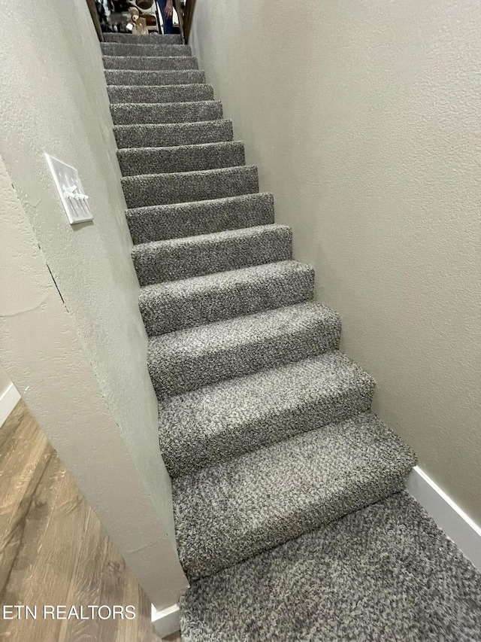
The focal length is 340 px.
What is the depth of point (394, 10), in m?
0.910
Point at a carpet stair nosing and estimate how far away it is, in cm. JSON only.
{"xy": [285, 492], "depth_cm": 107.9}
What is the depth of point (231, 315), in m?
1.491
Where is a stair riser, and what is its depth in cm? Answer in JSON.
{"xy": [287, 530], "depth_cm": 105.8}
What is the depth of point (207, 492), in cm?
109.9
